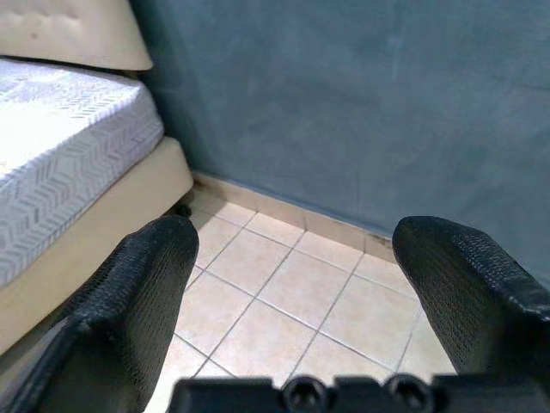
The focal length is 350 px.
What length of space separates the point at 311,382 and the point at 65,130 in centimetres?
91.4

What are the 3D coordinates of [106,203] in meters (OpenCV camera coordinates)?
(-0.436, -0.001, 0.903)

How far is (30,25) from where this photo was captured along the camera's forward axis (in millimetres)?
1014

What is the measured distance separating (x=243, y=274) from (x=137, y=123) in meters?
0.498

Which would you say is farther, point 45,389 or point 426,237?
point 426,237

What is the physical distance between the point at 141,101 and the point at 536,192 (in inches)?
35.61

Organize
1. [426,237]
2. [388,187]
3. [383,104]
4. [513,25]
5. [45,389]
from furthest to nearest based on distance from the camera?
[388,187], [383,104], [513,25], [426,237], [45,389]

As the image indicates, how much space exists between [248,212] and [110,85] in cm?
53.8

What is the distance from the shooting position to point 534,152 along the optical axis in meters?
0.557

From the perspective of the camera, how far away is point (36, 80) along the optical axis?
1.070 m

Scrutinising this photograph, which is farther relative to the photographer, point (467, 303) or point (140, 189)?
point (140, 189)

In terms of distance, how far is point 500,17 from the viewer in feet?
1.545

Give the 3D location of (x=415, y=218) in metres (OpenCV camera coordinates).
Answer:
(0.039, 0.004, 0.097)

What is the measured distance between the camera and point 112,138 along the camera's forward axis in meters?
0.877

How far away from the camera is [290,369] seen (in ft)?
2.544

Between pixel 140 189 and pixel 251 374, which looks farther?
pixel 140 189

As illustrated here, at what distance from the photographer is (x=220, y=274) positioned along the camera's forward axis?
39.00 inches

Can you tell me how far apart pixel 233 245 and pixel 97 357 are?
100.4 centimetres

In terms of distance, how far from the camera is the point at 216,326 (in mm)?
880

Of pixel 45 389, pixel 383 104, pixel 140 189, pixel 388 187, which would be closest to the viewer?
pixel 45 389

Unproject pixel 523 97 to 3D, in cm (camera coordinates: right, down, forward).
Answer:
(36.6, -15.7, 51.5)

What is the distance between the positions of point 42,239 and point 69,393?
891 millimetres

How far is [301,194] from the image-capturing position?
97.8 centimetres
